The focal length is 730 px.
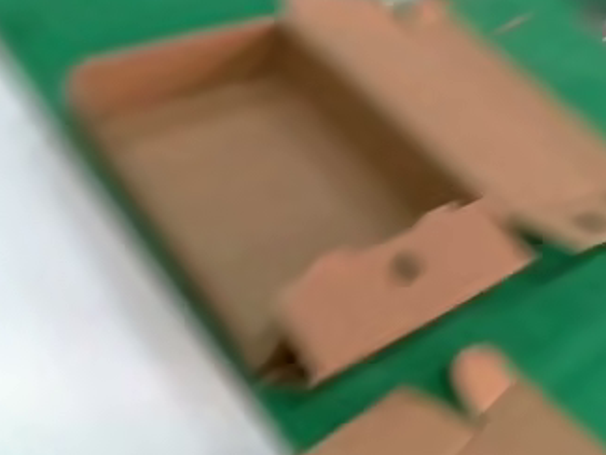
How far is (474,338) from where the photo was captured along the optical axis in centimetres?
46.6

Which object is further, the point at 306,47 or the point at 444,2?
the point at 444,2

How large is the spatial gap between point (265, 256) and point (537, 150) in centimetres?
26.3

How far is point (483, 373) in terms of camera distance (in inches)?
17.24

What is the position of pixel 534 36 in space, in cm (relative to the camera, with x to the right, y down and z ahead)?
(23.4, -19.4, 73.5)

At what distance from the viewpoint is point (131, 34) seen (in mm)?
586

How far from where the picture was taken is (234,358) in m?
0.409

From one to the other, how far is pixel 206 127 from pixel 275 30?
0.098 metres

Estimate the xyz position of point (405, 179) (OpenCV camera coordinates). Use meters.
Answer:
(0.073, -0.034, 0.523)

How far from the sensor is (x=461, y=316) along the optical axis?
476 millimetres

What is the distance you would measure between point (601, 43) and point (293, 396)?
21.68 inches

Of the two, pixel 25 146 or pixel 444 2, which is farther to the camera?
pixel 444 2

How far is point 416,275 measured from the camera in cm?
41.4

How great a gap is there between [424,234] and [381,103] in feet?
0.425

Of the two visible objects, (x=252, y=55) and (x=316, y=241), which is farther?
(x=252, y=55)

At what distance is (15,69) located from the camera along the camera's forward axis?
52.8 cm

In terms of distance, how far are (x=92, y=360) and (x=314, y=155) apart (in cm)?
23.4

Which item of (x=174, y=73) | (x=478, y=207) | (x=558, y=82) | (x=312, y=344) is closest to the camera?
(x=312, y=344)

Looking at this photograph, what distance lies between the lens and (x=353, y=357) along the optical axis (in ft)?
1.219

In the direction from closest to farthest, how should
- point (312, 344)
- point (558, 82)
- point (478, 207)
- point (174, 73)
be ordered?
1. point (312, 344)
2. point (478, 207)
3. point (174, 73)
4. point (558, 82)

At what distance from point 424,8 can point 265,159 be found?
277 mm

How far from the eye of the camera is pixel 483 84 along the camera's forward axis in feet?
2.149

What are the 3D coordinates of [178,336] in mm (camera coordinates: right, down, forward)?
(-70, 61, 410)
